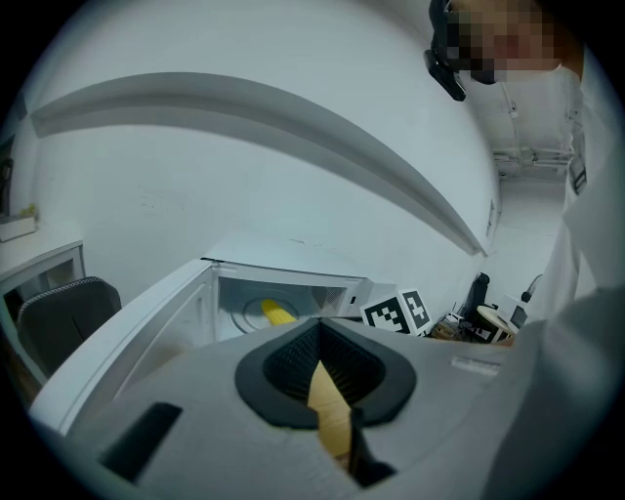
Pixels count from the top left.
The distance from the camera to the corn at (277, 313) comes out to 38 centimeters.
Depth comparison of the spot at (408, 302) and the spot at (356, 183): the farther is the spot at (356, 183).
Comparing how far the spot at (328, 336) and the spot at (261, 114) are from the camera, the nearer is the spot at (328, 336).
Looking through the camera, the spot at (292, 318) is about 37 centimeters away.
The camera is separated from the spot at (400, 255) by 91 centimeters.
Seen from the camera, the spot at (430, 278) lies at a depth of 115 centimeters.
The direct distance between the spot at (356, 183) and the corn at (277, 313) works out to 67 centimeters.
